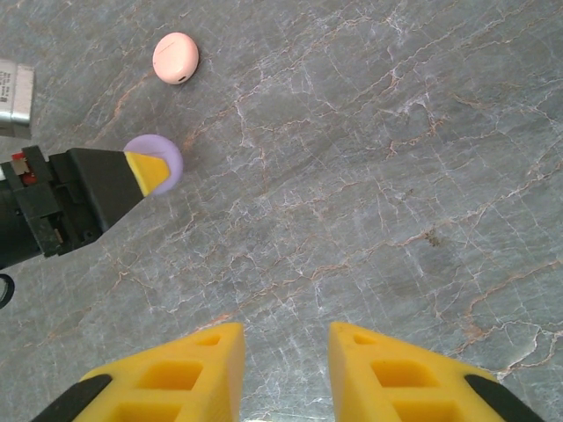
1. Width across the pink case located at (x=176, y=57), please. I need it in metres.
Something like 0.048 metres.
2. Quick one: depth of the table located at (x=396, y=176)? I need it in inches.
10.0 inches from the camera.
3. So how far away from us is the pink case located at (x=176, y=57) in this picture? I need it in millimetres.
Looks like 330 millimetres.
